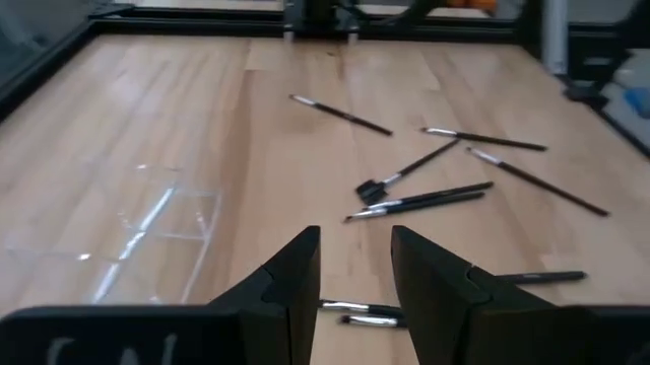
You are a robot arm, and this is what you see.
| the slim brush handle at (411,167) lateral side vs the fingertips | Right. |
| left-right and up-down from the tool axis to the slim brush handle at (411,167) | 7.5 centimeters right and 4.3 centimeters down. |
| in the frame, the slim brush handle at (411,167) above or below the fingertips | Above. |
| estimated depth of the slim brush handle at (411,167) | 33.8 centimeters. |
